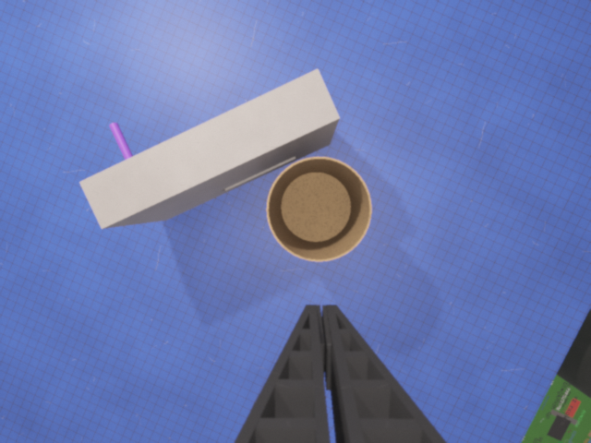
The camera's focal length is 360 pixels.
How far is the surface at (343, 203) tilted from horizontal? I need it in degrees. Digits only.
0

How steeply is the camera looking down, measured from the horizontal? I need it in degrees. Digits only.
86

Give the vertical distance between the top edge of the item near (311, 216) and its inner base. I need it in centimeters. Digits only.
10

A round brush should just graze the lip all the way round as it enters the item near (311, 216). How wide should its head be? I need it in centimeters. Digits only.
7

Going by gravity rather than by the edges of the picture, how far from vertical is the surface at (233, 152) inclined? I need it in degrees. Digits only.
90

